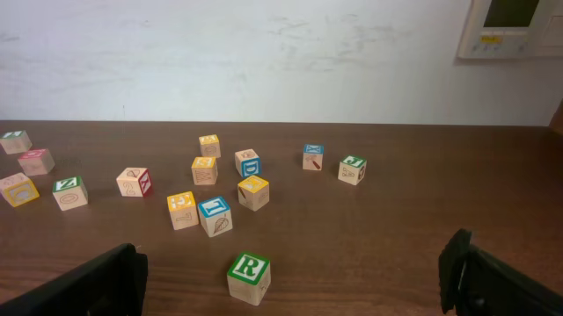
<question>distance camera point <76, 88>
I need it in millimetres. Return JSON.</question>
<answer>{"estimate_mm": 593}</answer>
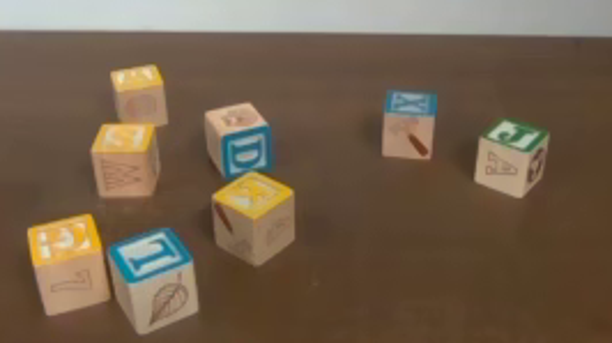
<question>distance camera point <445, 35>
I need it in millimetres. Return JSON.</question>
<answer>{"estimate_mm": 618}</answer>
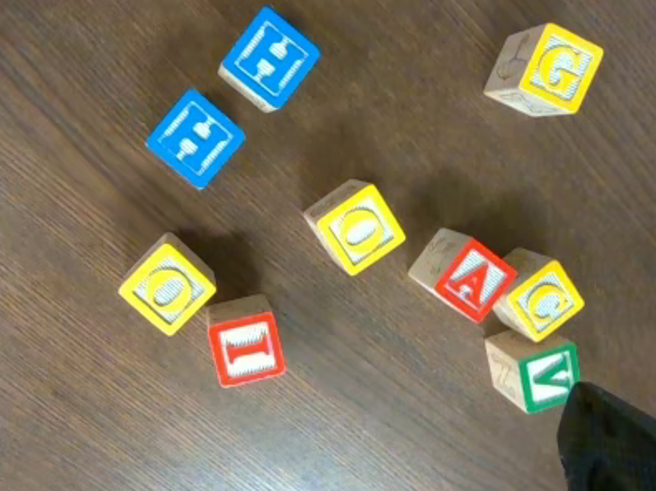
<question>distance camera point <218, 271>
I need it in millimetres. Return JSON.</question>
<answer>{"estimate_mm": 257}</answer>
